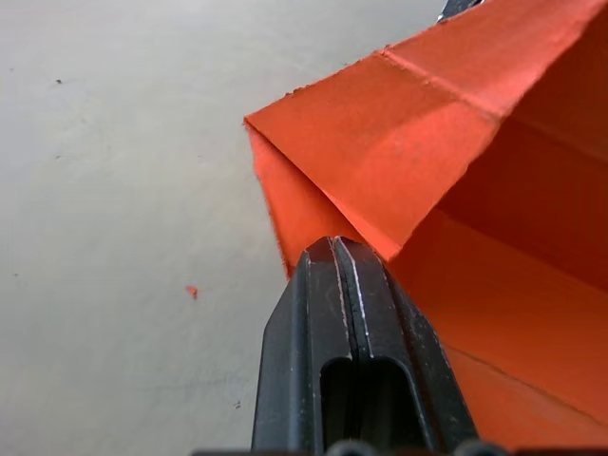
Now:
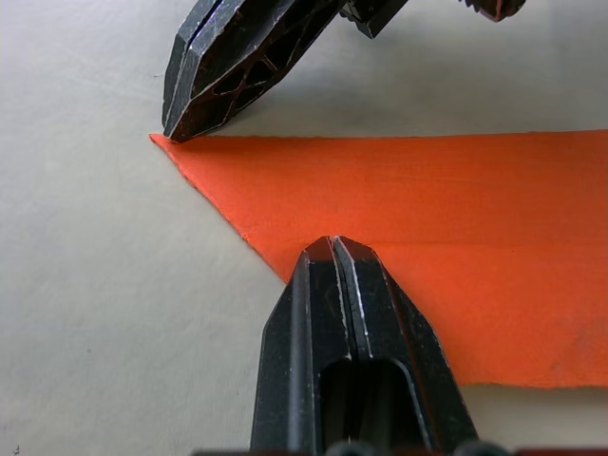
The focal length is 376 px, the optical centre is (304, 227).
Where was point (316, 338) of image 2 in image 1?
on the gripper
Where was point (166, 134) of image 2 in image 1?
moved
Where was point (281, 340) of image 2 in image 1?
on the gripper
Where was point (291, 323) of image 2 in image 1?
on the gripper
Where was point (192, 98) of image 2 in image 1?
moved
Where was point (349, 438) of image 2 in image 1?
on the gripper
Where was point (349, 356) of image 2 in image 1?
on the gripper
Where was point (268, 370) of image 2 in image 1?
on the gripper
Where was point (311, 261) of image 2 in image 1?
on the gripper
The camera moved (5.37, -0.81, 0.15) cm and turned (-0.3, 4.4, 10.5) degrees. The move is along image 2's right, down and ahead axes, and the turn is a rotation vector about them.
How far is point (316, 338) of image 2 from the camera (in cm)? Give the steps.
In image 1: it moves with the camera, so can't triangulate
Depth: about 6.0 cm
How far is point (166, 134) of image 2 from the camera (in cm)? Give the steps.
In image 1: it moved, so can't triangulate
Depth: about 11.7 cm
